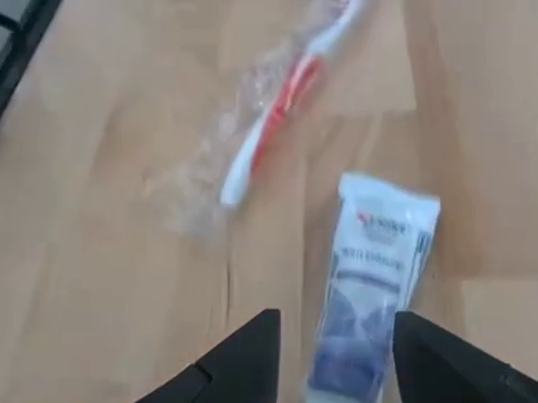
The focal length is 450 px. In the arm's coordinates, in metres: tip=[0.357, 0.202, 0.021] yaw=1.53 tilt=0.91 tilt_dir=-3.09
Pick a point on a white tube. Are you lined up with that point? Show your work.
White tube: pixel (365, 303)
Spot straight below the gripper: (347, 339)
Error right in the picture ≈ 0.006 m
Error up in the picture ≈ 0.010 m
Picture right, in the arm's axes = (cos(yaw), sin(yaw)) = (cos(1.53), sin(1.53)) = (0.041, 0.999)
Picture up, in the arm's axes = (-sin(yaw), cos(yaw)) = (-0.999, 0.041)
Move = error right × picture right + error up × picture up = 0.006 × (0.041, 0.999) + 0.010 × (-0.999, 0.041) = (-0.010, 0.006) m
Goal = tip + move = (0.357, 0.202) + (-0.010, 0.006) = (0.347, 0.208) m
Length of the move = √((-0.010)² + 0.006²) = 0.012 m
Lined up (within 0.02 m)? 0.012 < 0.02, so yes
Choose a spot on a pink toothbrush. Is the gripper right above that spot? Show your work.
Pink toothbrush: pixel (273, 117)
Spot straight below the gripper: (347, 339)
Error right in the picture ≈ -0.026 m
Error up in the picture ≈ 0.101 m
Picture right, in the arm's axes = (cos(yaw), sin(yaw)) = (cos(1.53), sin(1.53)) = (0.041, 0.999)
Picture up, in the arm's axes = (-sin(yaw), cos(yaw)) = (-0.999, 0.041)
Move = error right × picture right + error up × picture up = -0.026 × (0.041, 0.999) + 0.101 × (-0.999, 0.041) = (-0.102, -0.022) m
Goal = tip + move = (0.357, 0.202) + (-0.102, -0.022) = (0.255, 0.180) m
Length of the move = √((-0.102)² + (-0.022)²) = 0.104 m
Lined up (within 0.02 m)? 0.104 ≥ 0.02, so no
